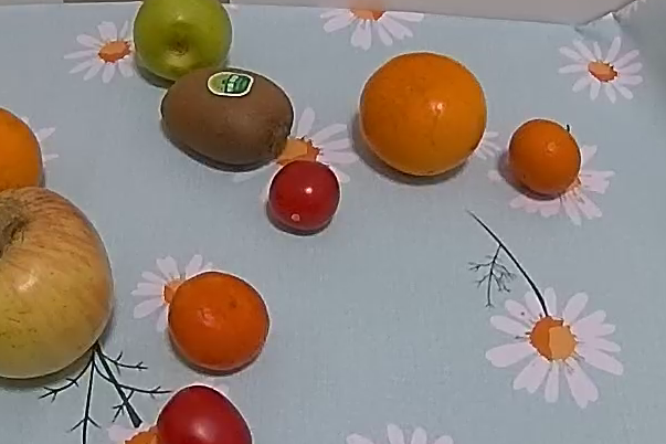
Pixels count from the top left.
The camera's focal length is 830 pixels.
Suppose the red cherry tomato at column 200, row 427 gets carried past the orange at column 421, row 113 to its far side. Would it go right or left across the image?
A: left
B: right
B: right
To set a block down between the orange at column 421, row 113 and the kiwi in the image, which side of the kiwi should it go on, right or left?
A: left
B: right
B: right
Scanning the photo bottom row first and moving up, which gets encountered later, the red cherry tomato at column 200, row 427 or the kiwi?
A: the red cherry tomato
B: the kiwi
B: the kiwi
